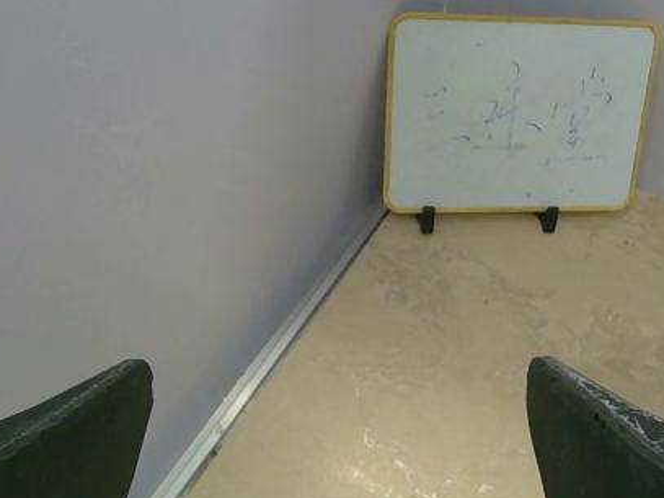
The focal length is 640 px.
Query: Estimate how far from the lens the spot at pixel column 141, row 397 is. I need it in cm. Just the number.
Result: 14.4
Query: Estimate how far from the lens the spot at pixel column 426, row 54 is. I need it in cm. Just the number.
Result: 66.0
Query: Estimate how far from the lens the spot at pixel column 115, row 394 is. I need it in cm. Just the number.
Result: 12.9
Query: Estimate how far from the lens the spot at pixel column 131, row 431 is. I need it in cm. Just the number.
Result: 13.7
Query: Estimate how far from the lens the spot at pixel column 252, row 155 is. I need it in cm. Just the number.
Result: 50.9
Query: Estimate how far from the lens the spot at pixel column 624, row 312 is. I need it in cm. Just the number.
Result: 65.5
